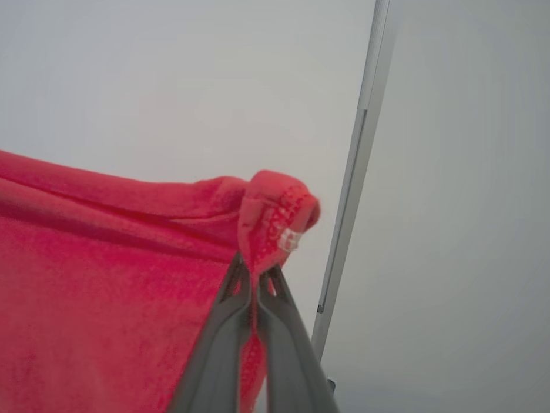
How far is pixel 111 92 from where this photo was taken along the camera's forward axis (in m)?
0.395

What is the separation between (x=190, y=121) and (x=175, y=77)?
63 millimetres

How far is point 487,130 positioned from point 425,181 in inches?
4.51

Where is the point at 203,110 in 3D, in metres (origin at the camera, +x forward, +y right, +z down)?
(0.406, -0.103, -0.136)

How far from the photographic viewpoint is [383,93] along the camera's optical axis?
1.413ft

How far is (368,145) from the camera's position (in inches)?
17.76

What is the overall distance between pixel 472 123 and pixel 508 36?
12.4 cm

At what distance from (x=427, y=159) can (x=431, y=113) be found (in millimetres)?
68

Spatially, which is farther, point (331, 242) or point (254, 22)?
point (331, 242)

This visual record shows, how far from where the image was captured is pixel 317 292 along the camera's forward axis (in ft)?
1.734

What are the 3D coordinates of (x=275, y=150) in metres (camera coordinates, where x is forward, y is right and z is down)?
(0.427, 0.000, -0.081)

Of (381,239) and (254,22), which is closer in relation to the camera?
(254,22)

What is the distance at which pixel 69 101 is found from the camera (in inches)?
15.46

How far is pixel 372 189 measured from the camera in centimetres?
47.5

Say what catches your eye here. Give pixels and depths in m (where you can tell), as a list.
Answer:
- garment (53, 255)
- pale upright post (355, 173): 0.462 m

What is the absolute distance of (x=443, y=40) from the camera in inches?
16.36

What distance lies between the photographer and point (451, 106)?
445mm
